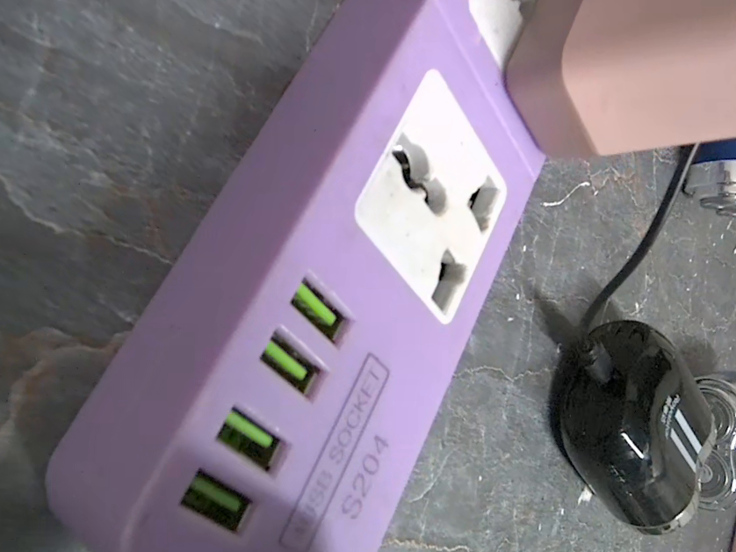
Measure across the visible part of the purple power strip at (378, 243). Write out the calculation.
Real span ~ 5.4 cm
Edge pixels: (244, 157), (479, 308)
Apparent span = sqrt((479 - 244)**2 + (308 - 157)**2) = 279 px
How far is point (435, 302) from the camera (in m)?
0.116
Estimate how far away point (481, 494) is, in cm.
18.0
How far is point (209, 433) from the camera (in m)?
0.083
